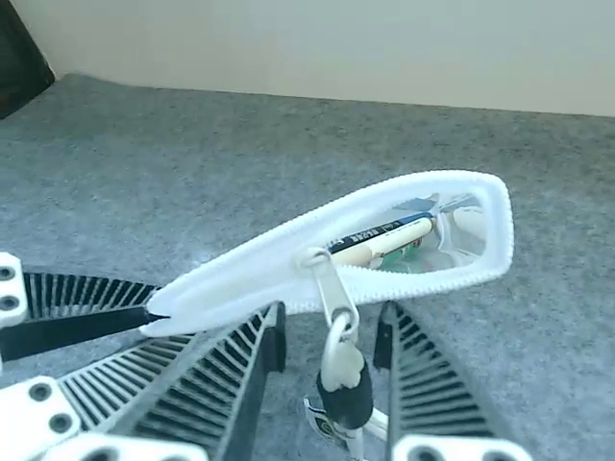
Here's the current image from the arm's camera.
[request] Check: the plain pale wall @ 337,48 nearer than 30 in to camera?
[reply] yes
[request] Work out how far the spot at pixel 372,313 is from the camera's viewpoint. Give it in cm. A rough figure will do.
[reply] The spot at pixel 372,313 appears at a camera distance of 29 cm.
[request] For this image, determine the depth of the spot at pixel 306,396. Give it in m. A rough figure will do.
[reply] The distance between the lens and the spot at pixel 306,396 is 0.26 m.
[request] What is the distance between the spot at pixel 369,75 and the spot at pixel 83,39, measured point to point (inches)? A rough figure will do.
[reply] Going straight from the spot at pixel 369,75 to the spot at pixel 83,39 covers 16 in.
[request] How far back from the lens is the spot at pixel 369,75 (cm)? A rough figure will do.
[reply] The range from the camera to the spot at pixel 369,75 is 47 cm.
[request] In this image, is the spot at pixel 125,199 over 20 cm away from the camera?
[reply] yes
